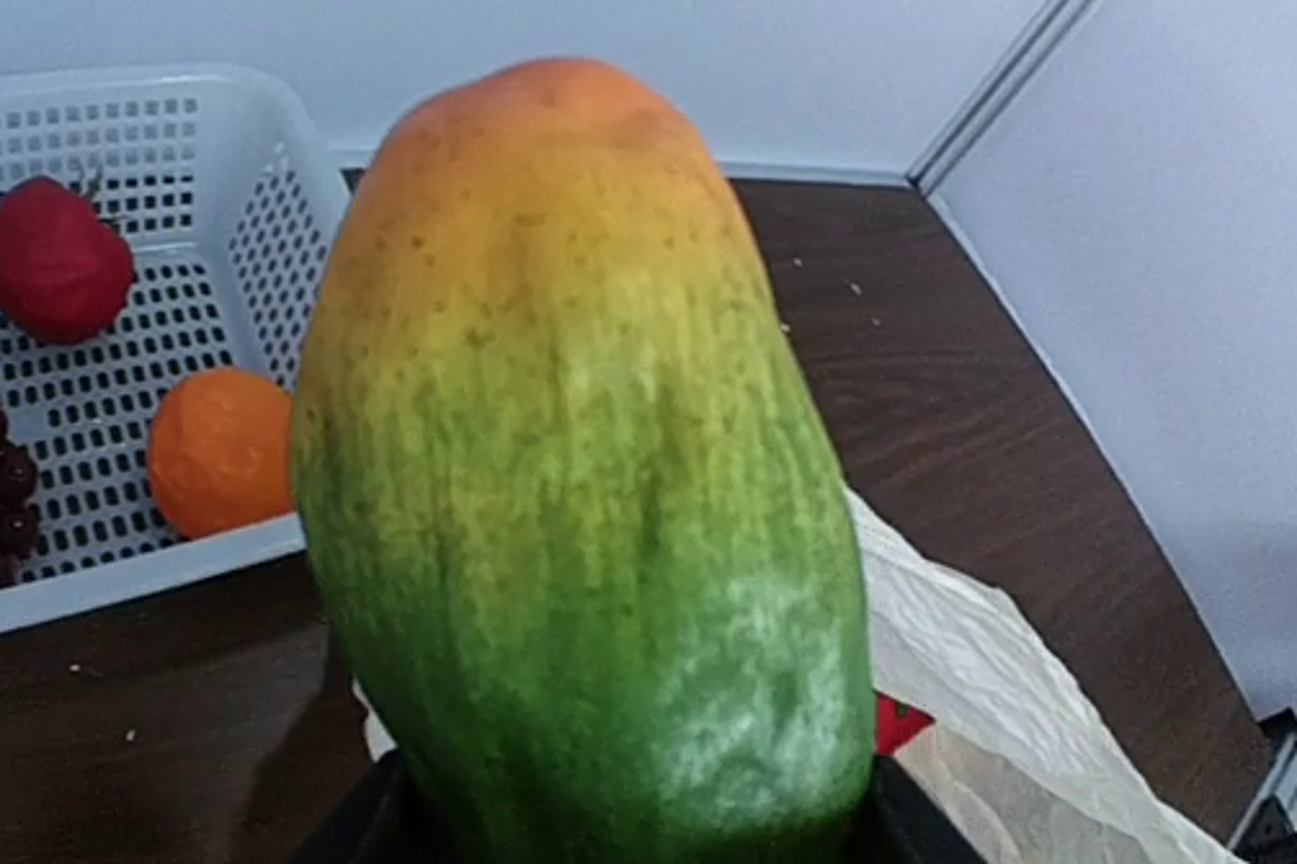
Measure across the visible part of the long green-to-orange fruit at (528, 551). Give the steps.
Real size ≈ 5.2 cm
Edges: (330, 625), (828, 440)
Apparent size = √((828 - 330)² + (625 - 440)²) = 531 px
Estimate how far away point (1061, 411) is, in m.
0.756
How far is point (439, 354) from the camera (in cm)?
7.4
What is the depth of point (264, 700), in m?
0.329
